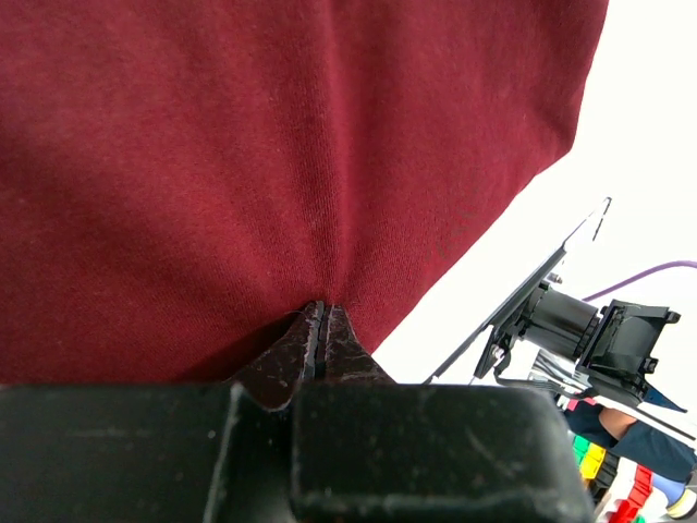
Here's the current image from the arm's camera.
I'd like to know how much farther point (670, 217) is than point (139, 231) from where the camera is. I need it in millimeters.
About 497 mm.

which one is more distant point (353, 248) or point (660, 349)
Point (660, 349).

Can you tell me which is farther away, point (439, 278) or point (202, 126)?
Point (439, 278).

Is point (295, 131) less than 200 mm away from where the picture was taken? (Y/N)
Y.

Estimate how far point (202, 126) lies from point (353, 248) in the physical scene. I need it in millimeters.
About 73 mm.

